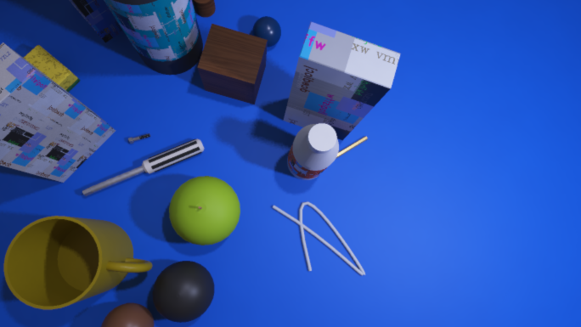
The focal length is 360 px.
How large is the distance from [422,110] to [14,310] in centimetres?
59.3

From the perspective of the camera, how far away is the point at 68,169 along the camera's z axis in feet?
1.503

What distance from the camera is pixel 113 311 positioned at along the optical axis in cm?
40.9

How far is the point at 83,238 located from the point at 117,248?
0.076 metres

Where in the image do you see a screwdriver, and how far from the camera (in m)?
[154, 164], 0.467 m

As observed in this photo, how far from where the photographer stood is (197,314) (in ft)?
1.331

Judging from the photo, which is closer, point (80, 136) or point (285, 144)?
point (80, 136)

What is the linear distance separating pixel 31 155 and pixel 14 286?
0.132 m

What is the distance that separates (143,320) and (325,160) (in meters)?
0.274

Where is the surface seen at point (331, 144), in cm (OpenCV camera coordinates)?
(4.3, -1.9, 38.1)

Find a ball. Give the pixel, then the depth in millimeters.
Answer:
(183, 291), 393 millimeters

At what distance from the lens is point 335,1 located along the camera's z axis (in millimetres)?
558

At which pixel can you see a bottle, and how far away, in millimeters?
[313, 151], 394 millimeters

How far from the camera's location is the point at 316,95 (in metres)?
0.400

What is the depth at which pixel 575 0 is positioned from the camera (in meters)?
0.602

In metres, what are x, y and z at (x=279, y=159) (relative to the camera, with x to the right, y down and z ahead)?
(-0.015, -0.005, 0.503)

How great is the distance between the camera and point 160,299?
1.295 feet

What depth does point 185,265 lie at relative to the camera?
0.416 m
